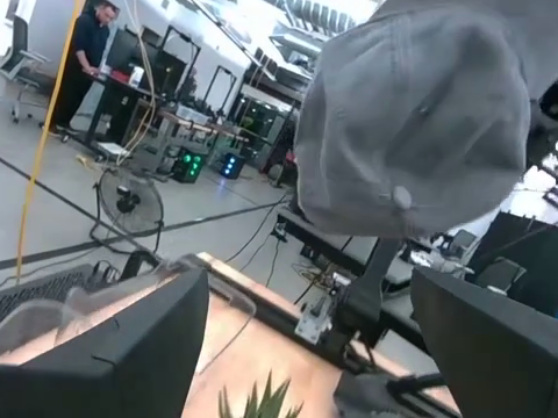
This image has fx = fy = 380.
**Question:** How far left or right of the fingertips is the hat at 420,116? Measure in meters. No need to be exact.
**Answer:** 0.09 meters right, approximately.

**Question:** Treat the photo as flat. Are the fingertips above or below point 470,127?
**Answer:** The fingertips appear below point 470,127 in the photo.

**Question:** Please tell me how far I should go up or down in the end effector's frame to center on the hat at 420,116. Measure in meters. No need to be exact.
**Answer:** It's 0.03 meters up.

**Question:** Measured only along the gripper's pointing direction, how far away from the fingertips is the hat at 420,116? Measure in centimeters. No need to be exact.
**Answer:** Something like 16 centimeters.

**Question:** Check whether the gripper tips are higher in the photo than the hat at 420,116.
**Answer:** No.

